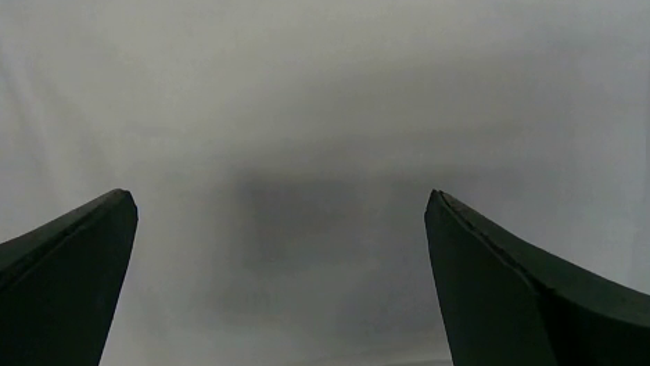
tcp to the cloth near <284, 20> along the approach axis, how far
A rough figure will do.
Answer: roughly 77 millimetres
